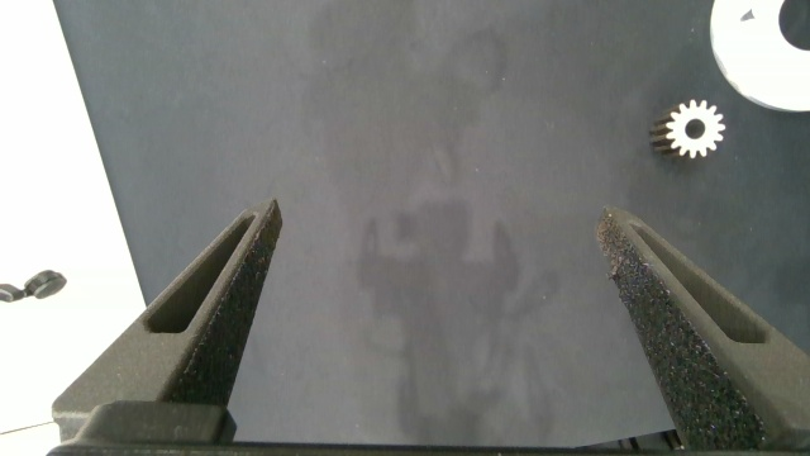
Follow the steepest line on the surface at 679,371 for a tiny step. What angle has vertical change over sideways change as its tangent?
89°
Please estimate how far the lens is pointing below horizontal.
84°
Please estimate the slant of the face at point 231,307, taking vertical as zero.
4°
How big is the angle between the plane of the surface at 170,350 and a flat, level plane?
61°
